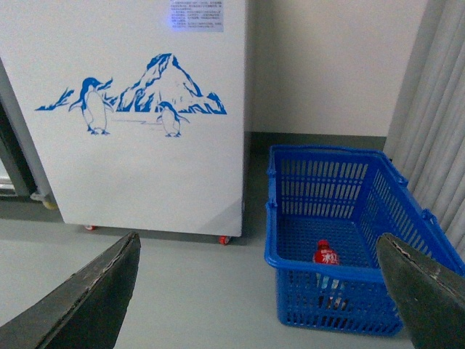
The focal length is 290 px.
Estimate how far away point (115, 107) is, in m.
0.628
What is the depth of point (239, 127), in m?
0.639
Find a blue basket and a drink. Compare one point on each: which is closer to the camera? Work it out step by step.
Blue basket: pixel (270, 211), depth ≈ 64.8 cm
Drink: pixel (326, 256), depth ≈ 73.3 cm
Comparison: 64.8 < 73.3
Closer to the camera: blue basket
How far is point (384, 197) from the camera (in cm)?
74.8
